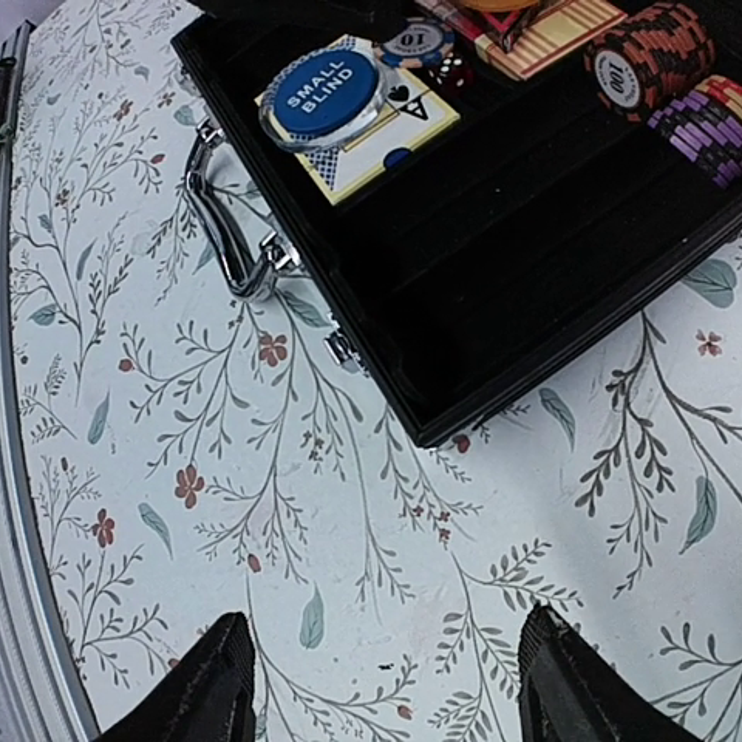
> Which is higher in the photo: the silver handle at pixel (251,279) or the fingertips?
the silver handle at pixel (251,279)
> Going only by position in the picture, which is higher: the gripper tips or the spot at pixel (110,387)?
the spot at pixel (110,387)
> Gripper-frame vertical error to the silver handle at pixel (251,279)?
2.8 cm up
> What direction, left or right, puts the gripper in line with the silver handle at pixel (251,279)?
left
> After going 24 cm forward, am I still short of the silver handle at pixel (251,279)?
no
